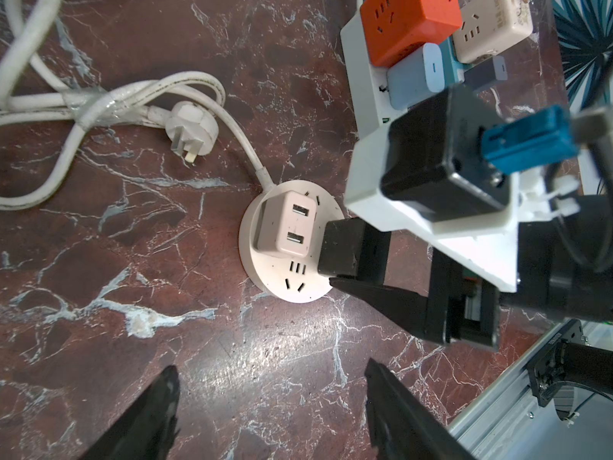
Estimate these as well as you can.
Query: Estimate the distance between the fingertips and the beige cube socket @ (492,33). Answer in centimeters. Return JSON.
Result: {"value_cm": 41.3}
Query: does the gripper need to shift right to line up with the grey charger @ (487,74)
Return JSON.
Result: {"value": true}
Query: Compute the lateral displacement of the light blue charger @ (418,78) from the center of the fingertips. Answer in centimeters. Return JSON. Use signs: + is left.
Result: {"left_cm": -14.0}
